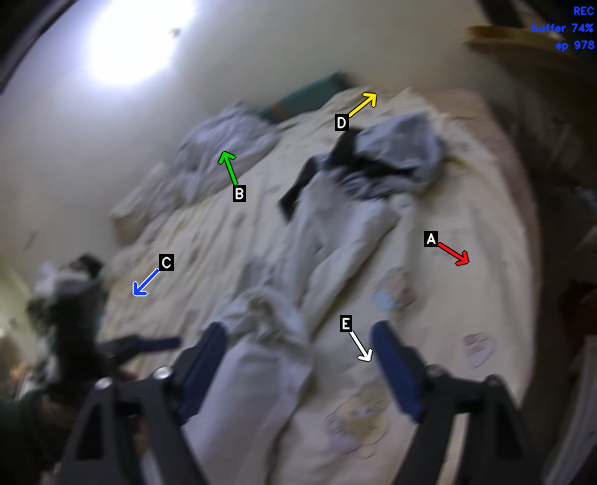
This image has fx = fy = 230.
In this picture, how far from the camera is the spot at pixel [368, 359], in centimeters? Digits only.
18.0

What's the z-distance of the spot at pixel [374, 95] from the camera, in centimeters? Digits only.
74.8

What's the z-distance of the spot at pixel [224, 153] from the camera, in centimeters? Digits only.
101.7

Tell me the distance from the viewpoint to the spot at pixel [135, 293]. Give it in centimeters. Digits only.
65.3

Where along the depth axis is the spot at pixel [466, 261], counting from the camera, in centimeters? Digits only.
19.3

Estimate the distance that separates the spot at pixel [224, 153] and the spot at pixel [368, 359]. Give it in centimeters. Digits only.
113.1

